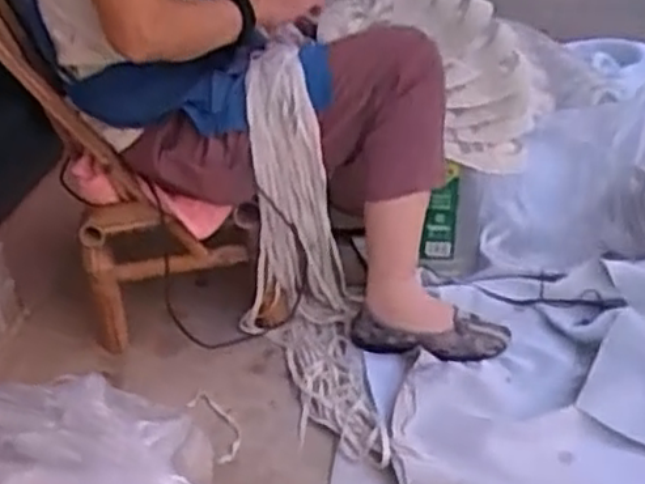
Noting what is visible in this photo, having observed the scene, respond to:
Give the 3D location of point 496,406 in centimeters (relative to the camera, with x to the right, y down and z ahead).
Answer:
(23.3, 22.1, 120.7)

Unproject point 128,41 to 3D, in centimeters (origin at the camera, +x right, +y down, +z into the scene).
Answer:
(-23.5, -24.3, 110.2)

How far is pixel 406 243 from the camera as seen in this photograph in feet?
4.354

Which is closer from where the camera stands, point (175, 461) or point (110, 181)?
point (175, 461)

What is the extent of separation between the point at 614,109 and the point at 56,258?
99.0cm

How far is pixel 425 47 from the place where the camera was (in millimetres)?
1144

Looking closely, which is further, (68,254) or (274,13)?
(68,254)

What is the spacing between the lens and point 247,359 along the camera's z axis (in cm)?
133.5

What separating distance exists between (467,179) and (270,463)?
528 millimetres

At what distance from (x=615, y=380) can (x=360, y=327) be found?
0.363 meters

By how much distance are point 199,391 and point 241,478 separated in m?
0.171

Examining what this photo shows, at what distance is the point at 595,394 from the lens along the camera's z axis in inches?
46.08

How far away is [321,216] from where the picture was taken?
1325 millimetres

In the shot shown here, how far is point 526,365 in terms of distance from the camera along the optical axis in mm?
1273

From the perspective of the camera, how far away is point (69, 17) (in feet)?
3.926

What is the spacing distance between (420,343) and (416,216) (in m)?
0.183

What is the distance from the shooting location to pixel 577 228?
4.897 feet

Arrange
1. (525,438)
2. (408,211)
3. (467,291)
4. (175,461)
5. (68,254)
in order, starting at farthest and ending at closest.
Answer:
(68,254), (467,291), (408,211), (525,438), (175,461)

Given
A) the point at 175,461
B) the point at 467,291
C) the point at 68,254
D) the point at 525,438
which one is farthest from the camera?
the point at 68,254

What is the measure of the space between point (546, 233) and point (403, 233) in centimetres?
32.8

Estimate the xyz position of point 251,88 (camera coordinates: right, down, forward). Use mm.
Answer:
(-99, -215, 1273)

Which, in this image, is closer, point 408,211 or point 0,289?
point 408,211

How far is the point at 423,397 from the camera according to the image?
1207 millimetres
